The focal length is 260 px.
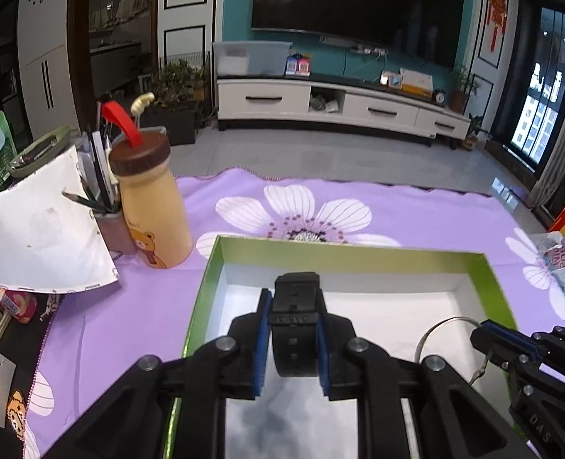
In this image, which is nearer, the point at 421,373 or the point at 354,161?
the point at 421,373

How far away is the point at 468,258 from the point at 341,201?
21.2cm

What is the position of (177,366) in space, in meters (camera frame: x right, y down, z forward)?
(-0.034, 0.044, 0.068)

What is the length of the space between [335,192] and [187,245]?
242mm

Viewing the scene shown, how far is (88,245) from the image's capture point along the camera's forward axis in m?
0.221

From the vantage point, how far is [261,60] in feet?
4.474

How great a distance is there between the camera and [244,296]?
0.823 feet

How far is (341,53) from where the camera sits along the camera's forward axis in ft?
5.124

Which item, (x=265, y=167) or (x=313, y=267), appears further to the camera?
(x=265, y=167)

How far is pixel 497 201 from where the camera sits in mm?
445

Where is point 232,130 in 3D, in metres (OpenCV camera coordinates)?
(-0.355, -0.701, 1.682)

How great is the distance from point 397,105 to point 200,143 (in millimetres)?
1403

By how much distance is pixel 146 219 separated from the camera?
0.226 metres

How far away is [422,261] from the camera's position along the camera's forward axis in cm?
22.2

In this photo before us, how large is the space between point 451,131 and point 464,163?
11.64 inches

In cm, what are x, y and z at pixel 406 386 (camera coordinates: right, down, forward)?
(3.8, 4.9, 6.1)

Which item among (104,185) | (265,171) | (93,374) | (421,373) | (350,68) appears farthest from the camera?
(350,68)

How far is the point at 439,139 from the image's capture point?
6.312 feet

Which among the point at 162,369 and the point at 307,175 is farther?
the point at 307,175

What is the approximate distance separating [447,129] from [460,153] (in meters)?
0.359

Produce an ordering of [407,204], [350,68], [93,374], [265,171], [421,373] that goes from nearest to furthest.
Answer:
[421,373]
[93,374]
[407,204]
[265,171]
[350,68]

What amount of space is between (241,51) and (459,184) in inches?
66.76

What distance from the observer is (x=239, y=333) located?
85 millimetres
